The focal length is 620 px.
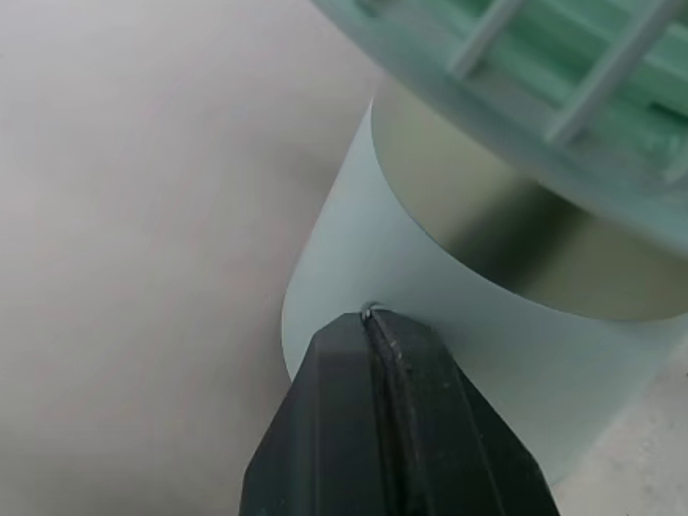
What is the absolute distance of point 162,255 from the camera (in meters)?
0.152

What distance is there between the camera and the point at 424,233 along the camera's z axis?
0.088 m

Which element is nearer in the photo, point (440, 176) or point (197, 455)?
point (440, 176)

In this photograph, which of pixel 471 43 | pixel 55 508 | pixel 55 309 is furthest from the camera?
pixel 55 309

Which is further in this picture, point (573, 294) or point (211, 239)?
point (211, 239)

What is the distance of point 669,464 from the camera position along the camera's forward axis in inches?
5.47

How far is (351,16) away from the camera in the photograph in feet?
0.191

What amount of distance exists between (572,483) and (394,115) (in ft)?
0.300

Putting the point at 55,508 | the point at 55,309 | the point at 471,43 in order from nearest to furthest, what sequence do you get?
the point at 471,43
the point at 55,508
the point at 55,309

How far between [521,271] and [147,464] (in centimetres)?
8.1

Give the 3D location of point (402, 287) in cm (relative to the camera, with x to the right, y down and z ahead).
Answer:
(0.9, 0.4, 9.4)

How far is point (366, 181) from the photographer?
99 millimetres

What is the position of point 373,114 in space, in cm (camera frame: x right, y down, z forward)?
(0.5, -2.3, 10.1)

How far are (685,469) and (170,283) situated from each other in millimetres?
127

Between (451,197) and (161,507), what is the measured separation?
79 millimetres

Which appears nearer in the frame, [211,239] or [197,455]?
[197,455]

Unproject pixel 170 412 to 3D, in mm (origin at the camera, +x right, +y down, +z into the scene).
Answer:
(-36, 32, 126)

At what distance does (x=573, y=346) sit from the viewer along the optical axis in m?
0.089

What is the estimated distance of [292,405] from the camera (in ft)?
0.233

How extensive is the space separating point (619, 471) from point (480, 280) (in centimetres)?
8.0

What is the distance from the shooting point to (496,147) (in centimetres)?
5.7

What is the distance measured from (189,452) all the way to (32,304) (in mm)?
51

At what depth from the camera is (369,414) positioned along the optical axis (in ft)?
0.216
